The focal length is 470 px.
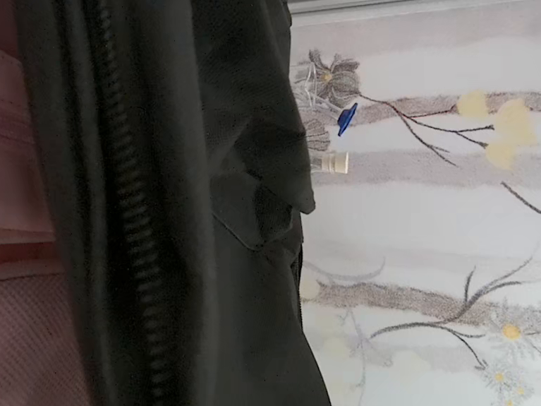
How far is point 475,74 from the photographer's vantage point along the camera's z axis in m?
0.72

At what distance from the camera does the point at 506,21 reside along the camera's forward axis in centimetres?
70.9

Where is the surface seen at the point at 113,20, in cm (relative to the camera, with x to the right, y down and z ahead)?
(-2.4, -2.5, 6.6)

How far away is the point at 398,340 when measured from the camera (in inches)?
28.87

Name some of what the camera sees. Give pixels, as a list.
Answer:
- zipper (130, 201)

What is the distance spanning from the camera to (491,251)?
2.323ft

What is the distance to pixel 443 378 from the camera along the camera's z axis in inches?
28.32

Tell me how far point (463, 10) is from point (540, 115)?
0.17m

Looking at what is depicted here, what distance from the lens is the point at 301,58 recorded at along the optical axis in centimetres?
77.1

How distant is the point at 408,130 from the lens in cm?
73.4

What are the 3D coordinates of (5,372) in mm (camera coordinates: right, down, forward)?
(-91, 54, 148)

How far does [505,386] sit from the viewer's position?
2.304 ft
